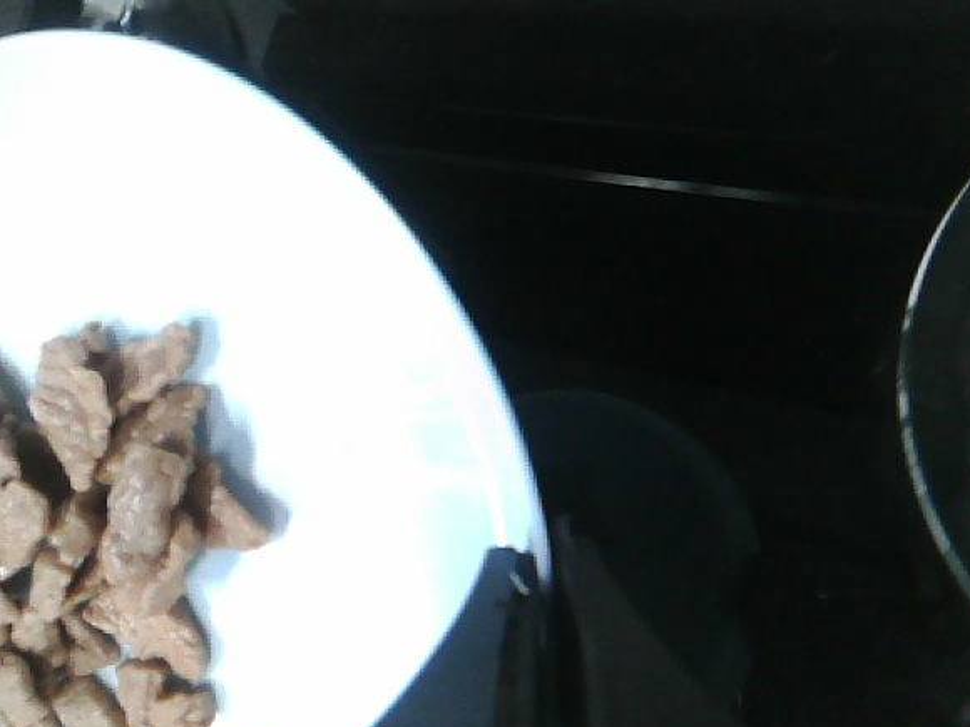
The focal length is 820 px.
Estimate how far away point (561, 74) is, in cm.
27.0
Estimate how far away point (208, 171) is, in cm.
15.3
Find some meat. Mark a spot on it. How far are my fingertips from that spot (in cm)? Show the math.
Where the fingertips would meet: pixel (549, 607), depth ≈ 11.7 cm
Meat: pixel (67, 401), depth ≈ 16.8 cm
Ahead = object depth - fingertip depth = 16.8 - 11.7 = 5.1 cm
Right of the fingertips ≈ -9.6 cm
Down from the fingertips ≈ -2.8 cm
Straight-line distance = √(ahead² + right² + down²) = √(5.1² + (-9.6)² + (-2.8)²) = 11.2 cm
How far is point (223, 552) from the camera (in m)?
0.170
